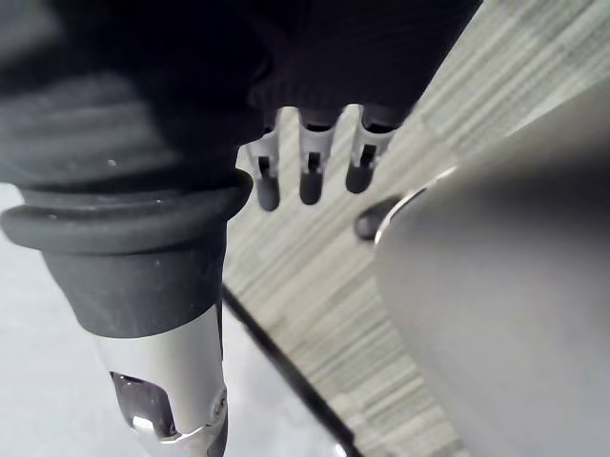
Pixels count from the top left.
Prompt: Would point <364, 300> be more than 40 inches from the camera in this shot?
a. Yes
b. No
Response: b. No

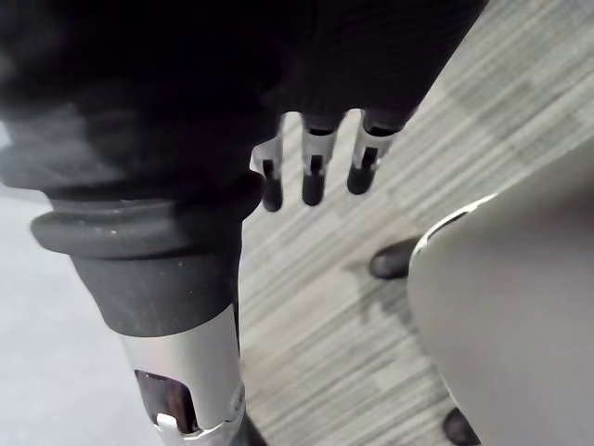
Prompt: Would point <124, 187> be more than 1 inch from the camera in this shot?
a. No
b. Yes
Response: b. Yes

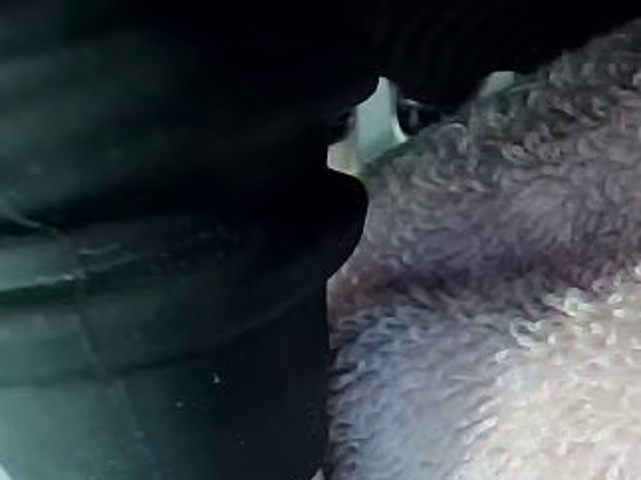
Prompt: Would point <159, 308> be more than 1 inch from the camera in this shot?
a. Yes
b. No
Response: a. Yes

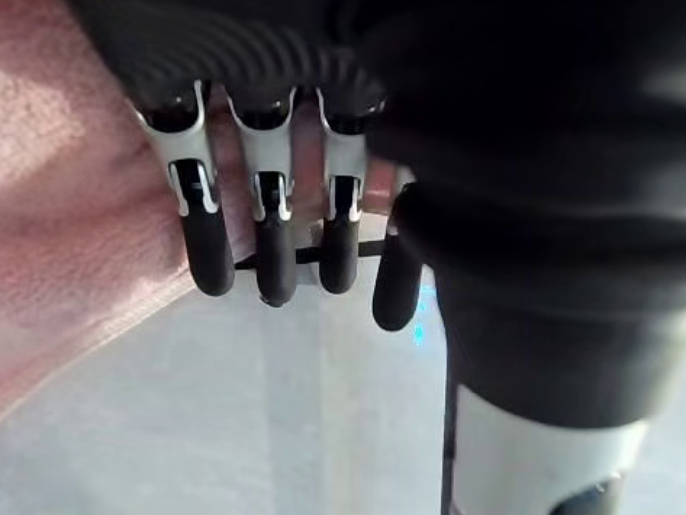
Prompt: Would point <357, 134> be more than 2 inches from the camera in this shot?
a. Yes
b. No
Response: a. Yes

